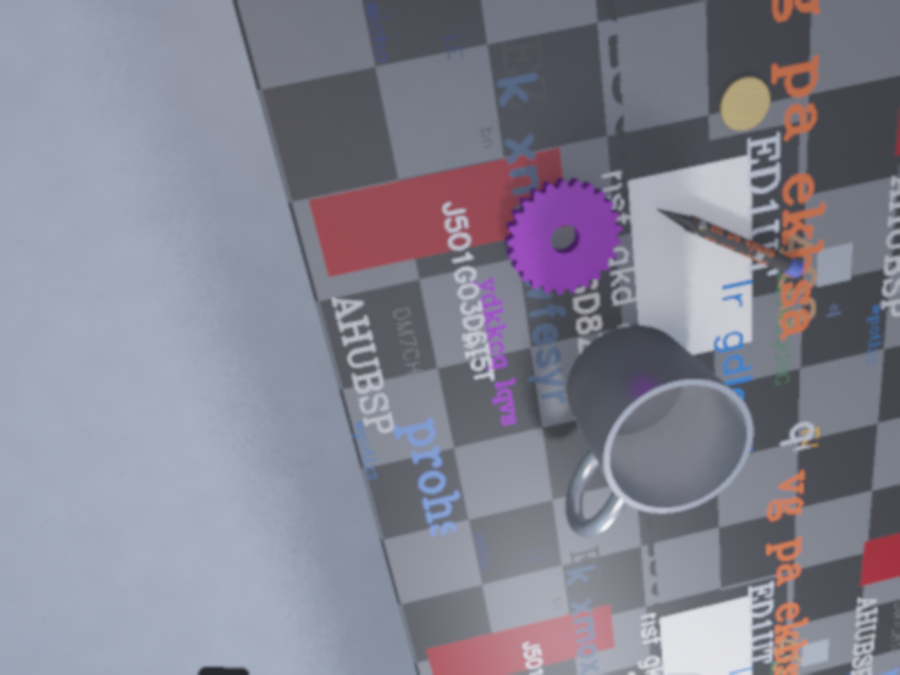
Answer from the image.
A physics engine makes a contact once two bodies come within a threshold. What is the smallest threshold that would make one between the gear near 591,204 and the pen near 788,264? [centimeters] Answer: 2.1
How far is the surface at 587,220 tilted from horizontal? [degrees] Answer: 1
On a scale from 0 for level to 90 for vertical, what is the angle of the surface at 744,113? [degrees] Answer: 0
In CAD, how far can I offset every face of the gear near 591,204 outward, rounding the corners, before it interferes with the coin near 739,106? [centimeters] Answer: 6.9
